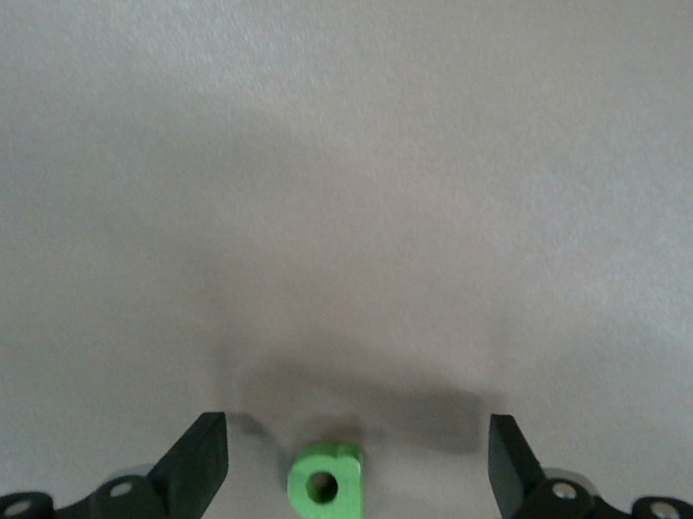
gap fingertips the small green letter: 18 mm
